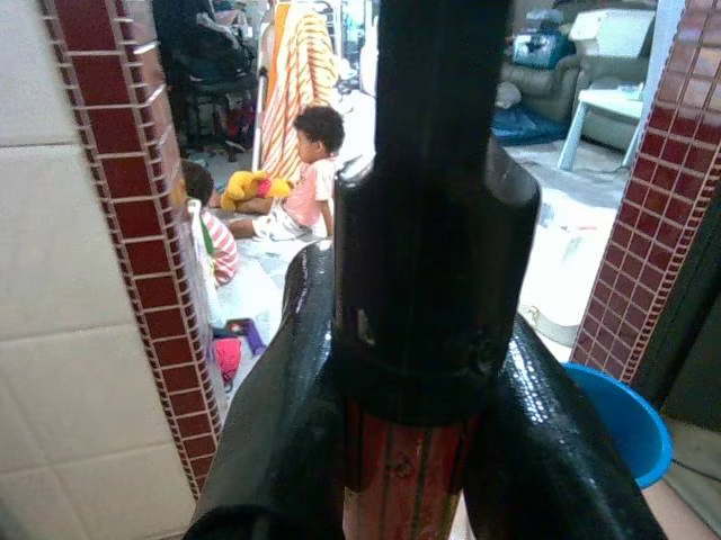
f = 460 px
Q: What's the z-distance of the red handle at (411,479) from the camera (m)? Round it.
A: 0.07
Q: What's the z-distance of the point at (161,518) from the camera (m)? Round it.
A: 0.80
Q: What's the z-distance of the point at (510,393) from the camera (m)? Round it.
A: 0.06
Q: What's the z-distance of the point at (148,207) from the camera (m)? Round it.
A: 0.51
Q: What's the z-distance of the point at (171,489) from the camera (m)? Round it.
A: 0.76
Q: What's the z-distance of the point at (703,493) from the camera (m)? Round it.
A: 0.93
